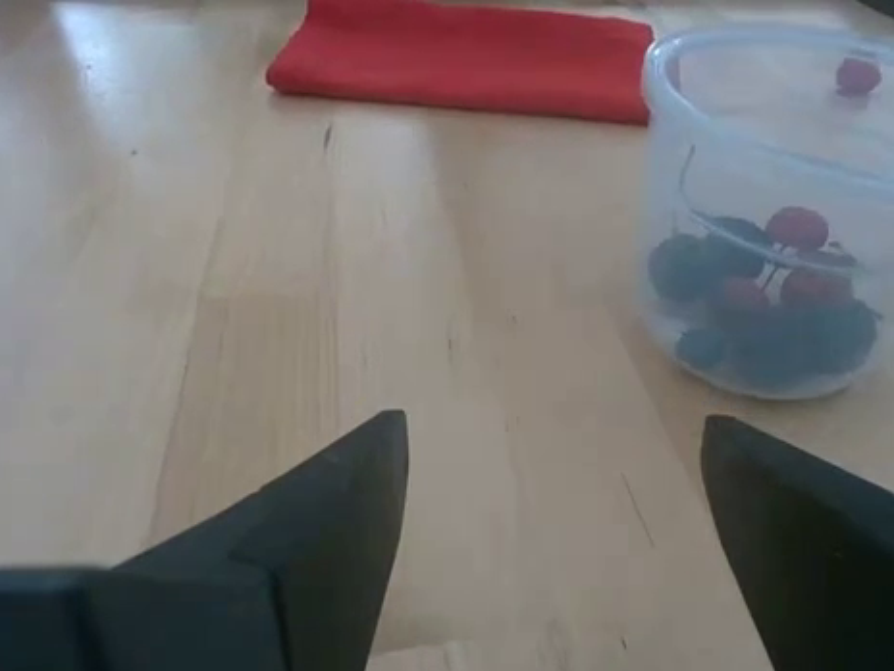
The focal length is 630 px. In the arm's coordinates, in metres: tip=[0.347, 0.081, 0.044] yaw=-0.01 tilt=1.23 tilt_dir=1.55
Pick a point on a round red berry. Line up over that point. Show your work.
Round red berry: pixel (858, 78)
Where the gripper would land: (545, 620)
Error right in the picture ≈ 0.106 m
Error up in the picture ≈ 0.145 m
Picture right, in the arm's axes = (cos(yaw), sin(yaw)) = (cos(-0.01), sin(-0.01)) = (1.000, -0.010)
Picture up, in the arm's axes = (-sin(yaw), cos(yaw)) = (0.010, 1.000)
Move = error right × picture right + error up × picture up = 0.106 × (1.000, -0.010) + 0.145 × (0.010, 1.000) = (0.107, 0.144) m
Goal = tip + move = (0.347, 0.081) + (0.107, 0.144) = (0.454, 0.225) m
Length of the move = √(0.107² + 0.144²) = 0.179 m
Lined up before moving (within 0.02 m)? 0.179 ≥ 0.02, so no
